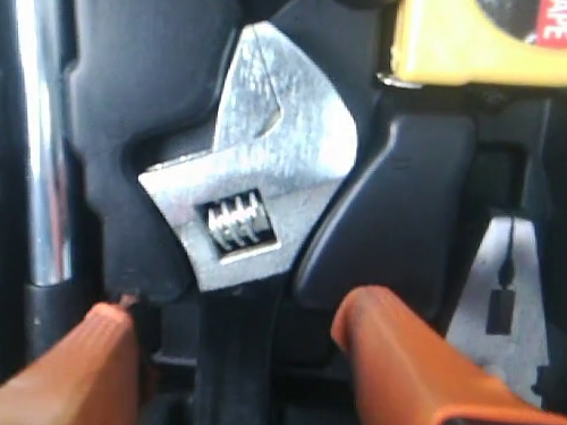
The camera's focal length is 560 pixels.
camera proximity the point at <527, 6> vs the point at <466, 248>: point at <527, 6>
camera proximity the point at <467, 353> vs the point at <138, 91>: point at <138, 91>
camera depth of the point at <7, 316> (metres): 0.146
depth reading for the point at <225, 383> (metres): 0.154
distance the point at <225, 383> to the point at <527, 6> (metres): 0.118
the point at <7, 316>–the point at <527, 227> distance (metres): 0.136
